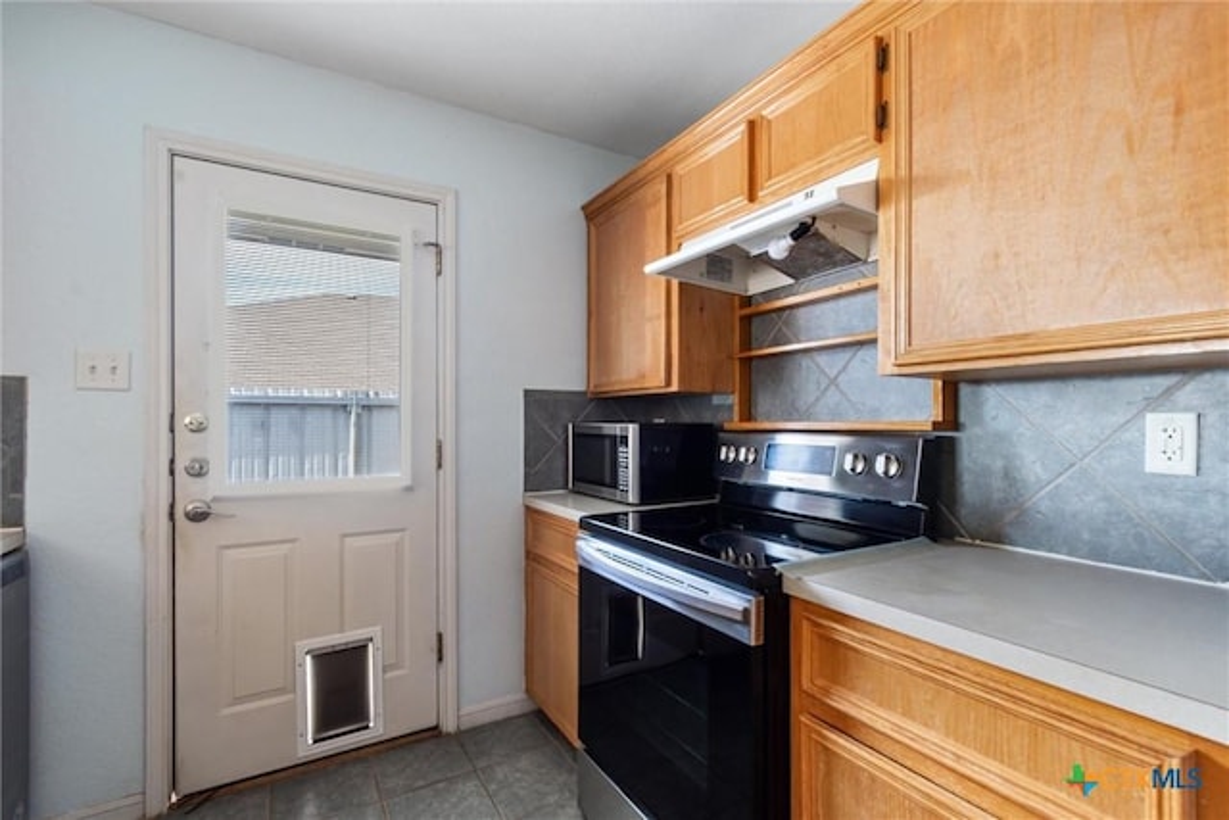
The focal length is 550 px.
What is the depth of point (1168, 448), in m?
1.059
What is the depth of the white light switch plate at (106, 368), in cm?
160.0
